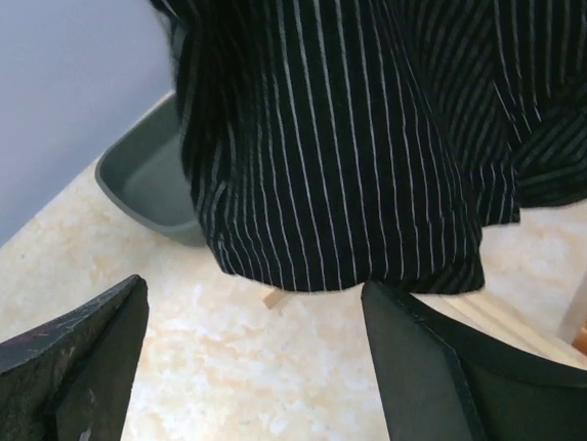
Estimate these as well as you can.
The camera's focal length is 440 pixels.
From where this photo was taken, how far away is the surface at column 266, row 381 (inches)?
17.0
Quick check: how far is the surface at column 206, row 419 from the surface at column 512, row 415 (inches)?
16.2
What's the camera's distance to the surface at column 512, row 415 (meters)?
0.065
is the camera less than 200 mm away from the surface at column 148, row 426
No.
